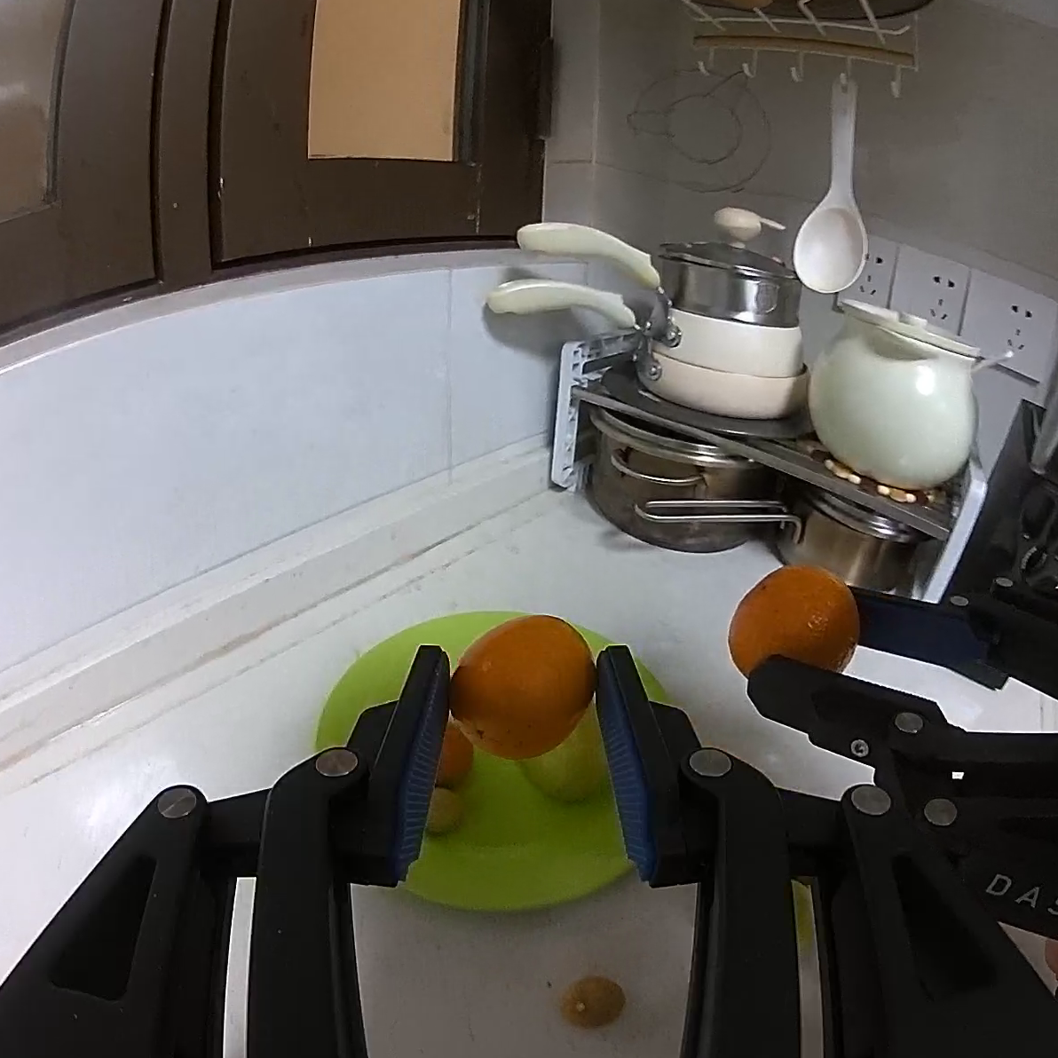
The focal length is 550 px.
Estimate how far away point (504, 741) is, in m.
0.112
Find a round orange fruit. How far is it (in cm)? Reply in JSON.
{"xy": [520, 690], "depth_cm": 11.2}
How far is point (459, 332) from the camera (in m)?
0.446
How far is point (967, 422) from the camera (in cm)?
31.5
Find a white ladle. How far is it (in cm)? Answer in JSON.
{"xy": [831, 241], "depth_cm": 39.1}
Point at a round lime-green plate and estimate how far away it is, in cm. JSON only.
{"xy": [520, 850], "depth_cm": 25.2}
